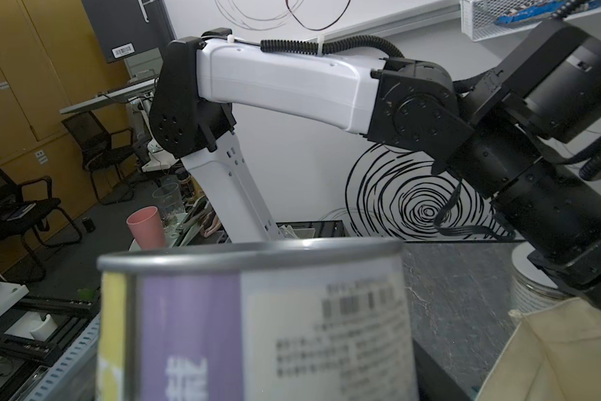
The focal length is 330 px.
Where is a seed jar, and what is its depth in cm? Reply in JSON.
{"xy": [258, 355], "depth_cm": 5.6}
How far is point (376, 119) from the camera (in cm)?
27.3
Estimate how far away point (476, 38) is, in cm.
45.2
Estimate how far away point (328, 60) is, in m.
0.281
